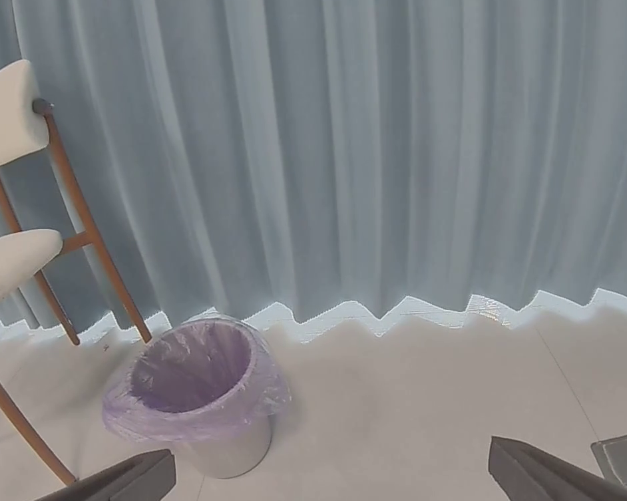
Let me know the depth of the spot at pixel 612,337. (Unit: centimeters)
about 74.8 cm
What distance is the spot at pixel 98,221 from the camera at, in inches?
about 30.6 in
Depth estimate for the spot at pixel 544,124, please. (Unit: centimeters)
about 65.1 cm
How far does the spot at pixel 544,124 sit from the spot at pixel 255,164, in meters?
about 0.675 m
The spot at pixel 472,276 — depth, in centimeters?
about 86.5 cm
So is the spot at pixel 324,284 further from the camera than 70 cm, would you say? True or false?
true
